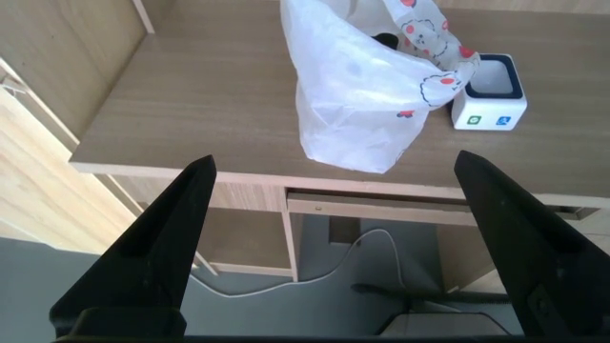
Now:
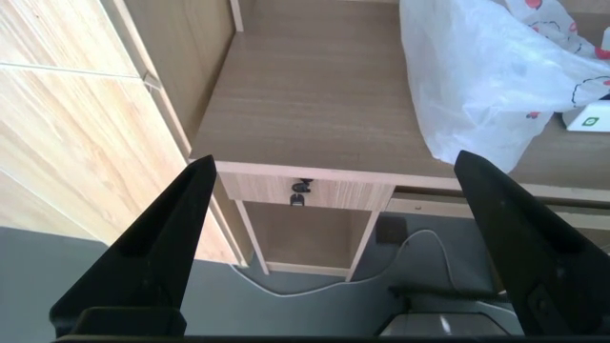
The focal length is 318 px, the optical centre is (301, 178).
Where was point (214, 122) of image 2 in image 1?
[103, 125]
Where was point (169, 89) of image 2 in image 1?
[41, 91]
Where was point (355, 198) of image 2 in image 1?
[253, 199]
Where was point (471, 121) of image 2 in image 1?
[322, 121]
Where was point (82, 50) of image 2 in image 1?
out of view
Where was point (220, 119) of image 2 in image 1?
[109, 122]
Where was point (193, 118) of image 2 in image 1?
[87, 120]
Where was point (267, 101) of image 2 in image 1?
[160, 103]
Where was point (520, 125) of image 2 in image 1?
[387, 124]
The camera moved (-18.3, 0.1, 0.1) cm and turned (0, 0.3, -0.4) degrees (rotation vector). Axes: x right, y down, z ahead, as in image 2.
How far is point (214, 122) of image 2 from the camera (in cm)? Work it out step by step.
Same point in image 1: (103, 125)
Lens distortion: small
With the camera's turn undone = (103, 125) rotated by (0, -0.3, 0.4) degrees = (101, 123)
Parallax in x = 101 − 214 = -113 px
Pixels from centre = 101 − 301 = -200 px
Depth = (focal length × move right − pixels from centre × move ahead) / parallax = (318 × (-18.3) − (-200) × 0.1) / (-113) = (-5819.4 − (-20)) / (-113) = -5799.4 / (-113) = 51.3 cm
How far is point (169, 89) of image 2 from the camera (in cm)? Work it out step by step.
Same point in image 1: (41, 91)
Lens distortion: small
With the camera's turn undone = (41, 91) rotated by (0, -0.3, 0.4) degrees = (39, 89)
Parallax in x = 39 − 169 = -130 px
Pixels from centre = 39 − 301 = -262 px
Depth = (focal length × move right − pixels from centre × move ahead) / parallax = (318 × (-18.3) − (-262) × 0.1) / (-130) = (-5819.4 − (-26.2)) / (-130) = -5793.2 / (-130) = 44.6 cm
